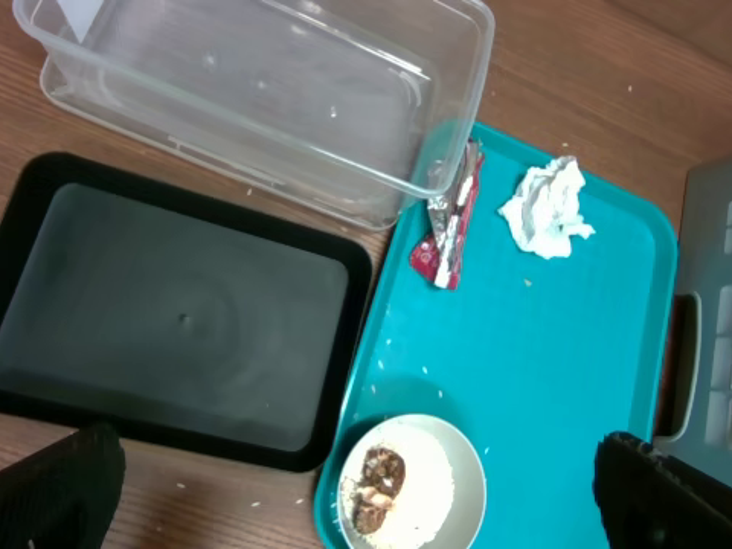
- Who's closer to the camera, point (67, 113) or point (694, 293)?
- point (67, 113)
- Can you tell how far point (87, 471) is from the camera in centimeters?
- roughly 8.3 cm
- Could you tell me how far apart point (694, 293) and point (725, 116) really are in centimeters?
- roughly 26.1 cm
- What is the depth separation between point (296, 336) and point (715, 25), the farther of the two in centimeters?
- roughly 16.6 cm
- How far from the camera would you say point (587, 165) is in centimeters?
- roughly 54.0 cm
